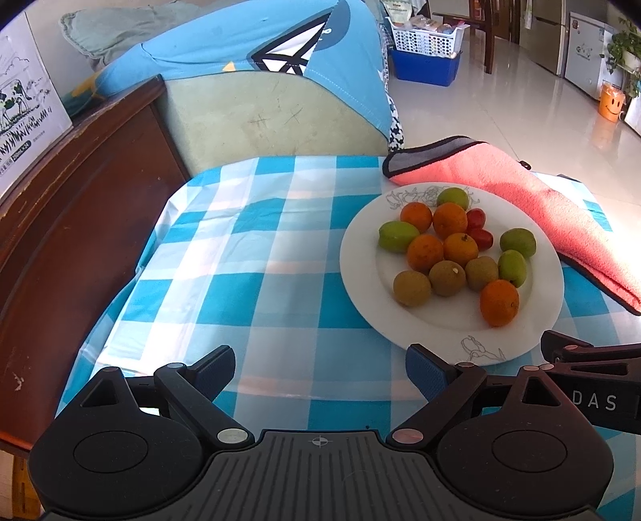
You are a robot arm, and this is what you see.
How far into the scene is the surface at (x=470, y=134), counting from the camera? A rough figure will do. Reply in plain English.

Depth: 39 inches.

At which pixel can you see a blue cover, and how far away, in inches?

(x=257, y=60), 11 inches

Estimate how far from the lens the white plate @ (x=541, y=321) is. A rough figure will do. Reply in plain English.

I'd estimate 7 inches.

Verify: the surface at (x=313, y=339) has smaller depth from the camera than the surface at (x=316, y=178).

Yep.

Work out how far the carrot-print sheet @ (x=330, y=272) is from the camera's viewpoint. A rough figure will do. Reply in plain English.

I can't tell, because I don't see any carrot-print sheet.

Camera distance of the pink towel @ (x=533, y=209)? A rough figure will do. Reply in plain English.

The pink towel @ (x=533, y=209) sits about 10 inches away.

